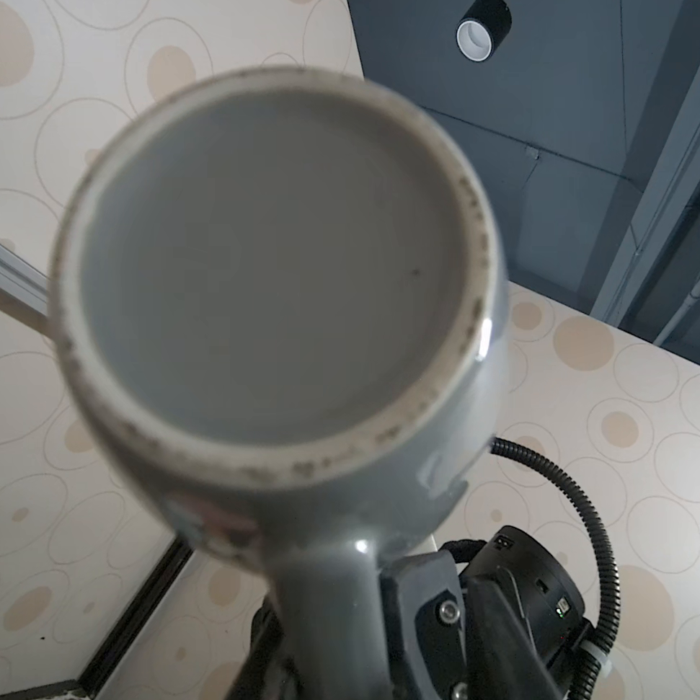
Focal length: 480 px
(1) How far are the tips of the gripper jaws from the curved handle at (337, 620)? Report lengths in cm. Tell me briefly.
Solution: The gap between the jaw tips and the curved handle at (337, 620) is about 3.3 centimetres.
